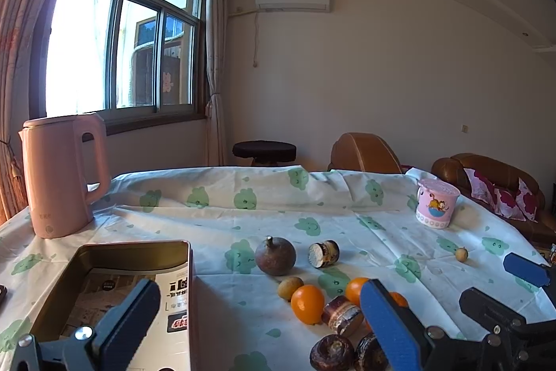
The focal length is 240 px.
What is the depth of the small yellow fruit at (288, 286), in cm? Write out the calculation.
Real size ≈ 2.8 cm
Opposite edges: (280, 297), (297, 277)
Size in the image = √((297 − 280)² + (297 − 277)²) = 26 px
Distance from the camera = focal length × real size ÷ size in the image = 240 × 2.8 ÷ 26 = 25.8 cm
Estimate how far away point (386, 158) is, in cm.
130.6
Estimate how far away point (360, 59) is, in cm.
200.8
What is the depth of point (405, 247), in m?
0.345
